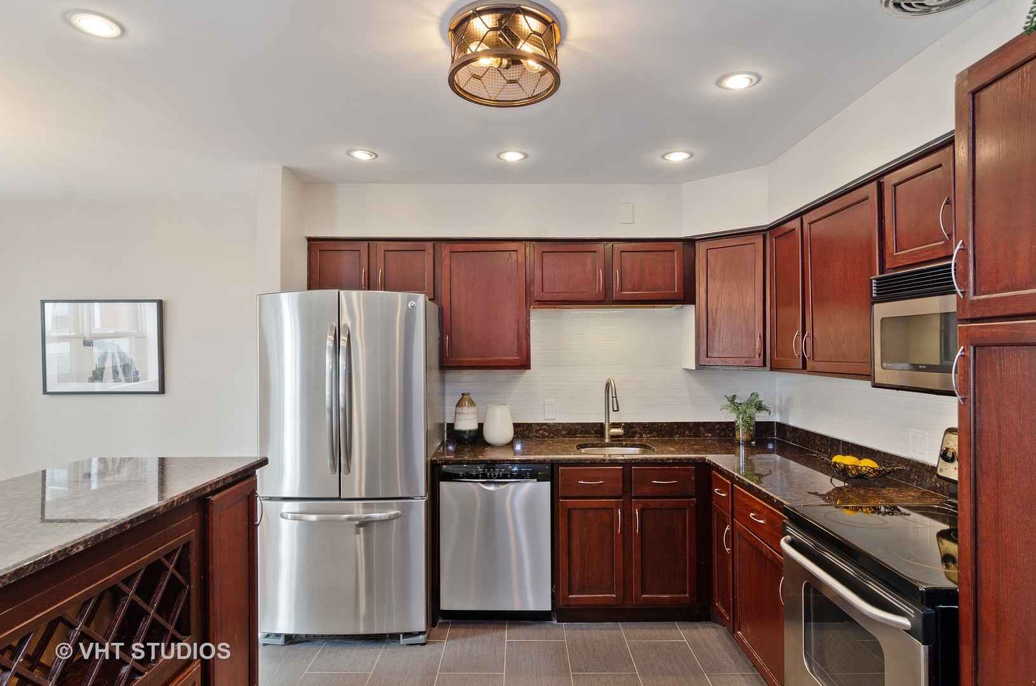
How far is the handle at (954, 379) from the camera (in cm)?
124.5
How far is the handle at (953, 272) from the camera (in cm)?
124.6
